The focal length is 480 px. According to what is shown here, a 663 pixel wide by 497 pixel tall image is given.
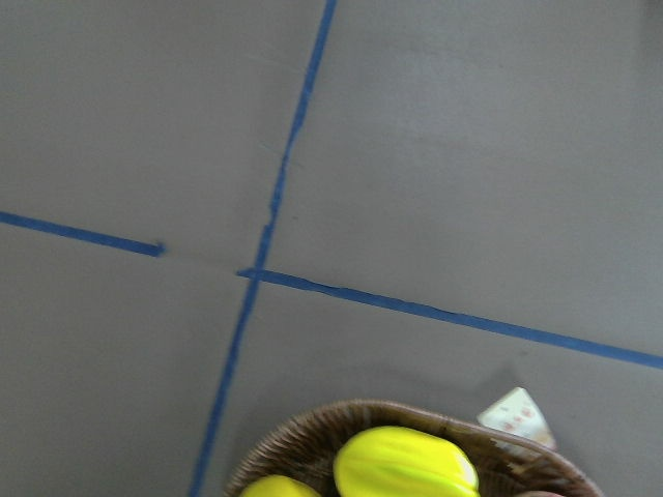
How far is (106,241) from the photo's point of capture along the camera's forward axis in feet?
1.436

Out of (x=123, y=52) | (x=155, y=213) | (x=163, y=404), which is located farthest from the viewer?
(x=123, y=52)

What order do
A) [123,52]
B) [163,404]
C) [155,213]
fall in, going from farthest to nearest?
[123,52]
[155,213]
[163,404]

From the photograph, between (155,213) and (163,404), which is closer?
(163,404)

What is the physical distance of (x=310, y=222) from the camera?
435 millimetres

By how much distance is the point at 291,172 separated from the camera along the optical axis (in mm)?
443

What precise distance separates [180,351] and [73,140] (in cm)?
22.7

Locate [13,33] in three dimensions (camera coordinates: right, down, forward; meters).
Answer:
(-0.319, -0.214, 0.477)

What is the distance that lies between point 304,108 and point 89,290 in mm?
257

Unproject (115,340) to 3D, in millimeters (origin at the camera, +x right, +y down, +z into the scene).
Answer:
(-192, 82, 422)

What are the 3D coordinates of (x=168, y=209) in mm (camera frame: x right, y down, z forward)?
(-151, -34, 441)

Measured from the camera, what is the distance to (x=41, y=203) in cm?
44.6

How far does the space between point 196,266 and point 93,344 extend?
4.40 inches

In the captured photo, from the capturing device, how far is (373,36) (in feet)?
1.521

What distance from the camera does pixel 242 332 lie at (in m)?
0.420

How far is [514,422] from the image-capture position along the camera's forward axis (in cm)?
37.4

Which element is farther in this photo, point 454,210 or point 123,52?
point 123,52

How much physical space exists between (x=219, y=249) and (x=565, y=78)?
360 millimetres

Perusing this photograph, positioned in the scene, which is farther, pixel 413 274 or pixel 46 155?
pixel 46 155

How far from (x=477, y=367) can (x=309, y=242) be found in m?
0.181

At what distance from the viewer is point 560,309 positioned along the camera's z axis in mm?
415

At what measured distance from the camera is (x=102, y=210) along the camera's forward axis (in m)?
0.443

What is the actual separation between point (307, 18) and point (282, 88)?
3.06 inches
